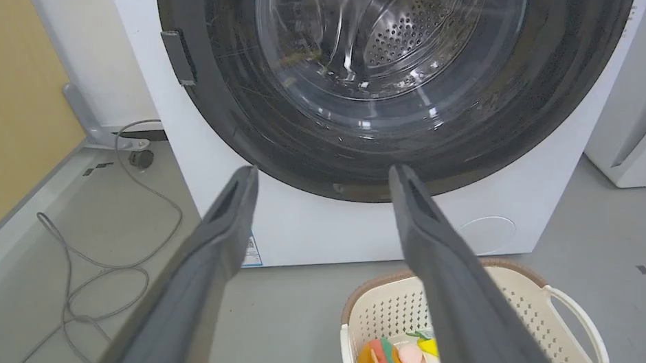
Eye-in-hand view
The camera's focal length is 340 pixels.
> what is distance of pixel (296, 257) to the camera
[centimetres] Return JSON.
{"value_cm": 65.9}
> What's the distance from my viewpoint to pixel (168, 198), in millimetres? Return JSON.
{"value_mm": 911}
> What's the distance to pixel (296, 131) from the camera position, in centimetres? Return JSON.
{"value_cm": 45.2}
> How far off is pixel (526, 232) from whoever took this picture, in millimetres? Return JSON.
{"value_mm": 610}
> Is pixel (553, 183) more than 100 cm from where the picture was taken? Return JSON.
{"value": false}
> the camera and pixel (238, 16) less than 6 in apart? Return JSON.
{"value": false}
